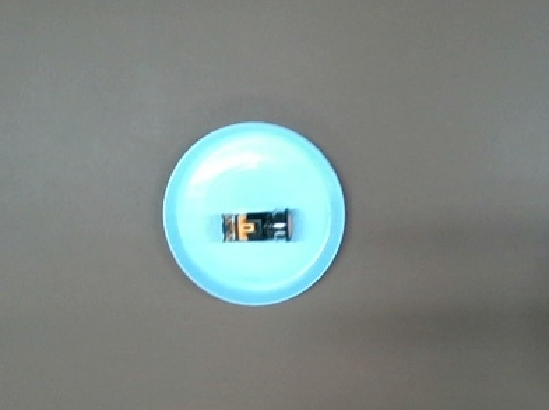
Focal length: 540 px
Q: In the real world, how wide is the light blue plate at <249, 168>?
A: The estimated width of the light blue plate at <249, 168> is 0.185 m.
